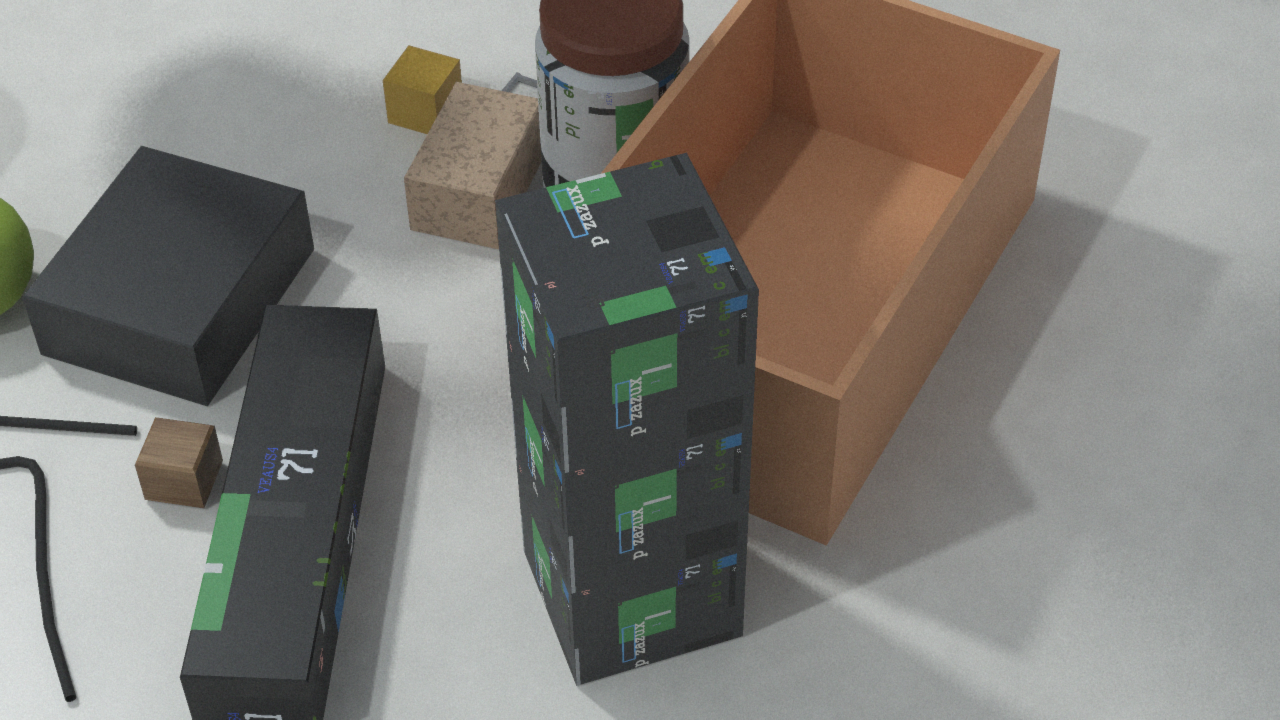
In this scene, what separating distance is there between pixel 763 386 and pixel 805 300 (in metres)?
0.14

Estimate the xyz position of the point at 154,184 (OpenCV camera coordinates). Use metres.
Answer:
(-0.209, -0.076, 0.947)

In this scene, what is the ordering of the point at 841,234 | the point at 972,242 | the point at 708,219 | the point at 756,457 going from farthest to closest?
the point at 841,234, the point at 972,242, the point at 756,457, the point at 708,219

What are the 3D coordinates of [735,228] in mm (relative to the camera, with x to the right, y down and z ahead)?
(42, -58, 975)

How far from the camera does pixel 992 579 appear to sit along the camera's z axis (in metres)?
0.85

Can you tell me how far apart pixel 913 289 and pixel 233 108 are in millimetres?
366

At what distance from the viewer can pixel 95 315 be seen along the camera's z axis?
897 mm

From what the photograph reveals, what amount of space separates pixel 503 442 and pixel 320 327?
8.8 centimetres

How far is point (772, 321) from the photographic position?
0.94m

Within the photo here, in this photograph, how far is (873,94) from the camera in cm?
98.6

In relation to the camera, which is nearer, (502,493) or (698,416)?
(698,416)

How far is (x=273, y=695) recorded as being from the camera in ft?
2.58

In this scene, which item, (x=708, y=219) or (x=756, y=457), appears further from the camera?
(x=756, y=457)

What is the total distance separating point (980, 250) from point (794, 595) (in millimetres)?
177

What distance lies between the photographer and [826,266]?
959 mm

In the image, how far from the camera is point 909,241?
0.97 metres

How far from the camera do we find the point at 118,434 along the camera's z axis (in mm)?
902
